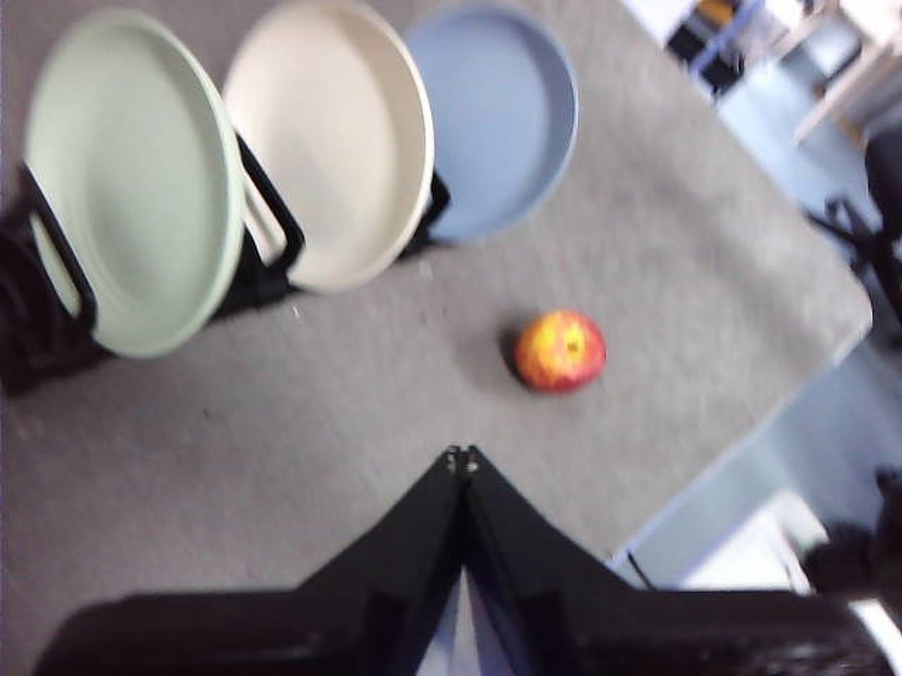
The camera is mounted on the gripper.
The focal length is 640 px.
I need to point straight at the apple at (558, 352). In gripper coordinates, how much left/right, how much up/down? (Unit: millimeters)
right 78 millimeters and down 119 millimeters
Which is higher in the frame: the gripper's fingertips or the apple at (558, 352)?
the apple at (558, 352)
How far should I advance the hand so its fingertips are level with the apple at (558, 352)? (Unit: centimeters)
36.3 centimeters
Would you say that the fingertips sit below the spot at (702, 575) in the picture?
no
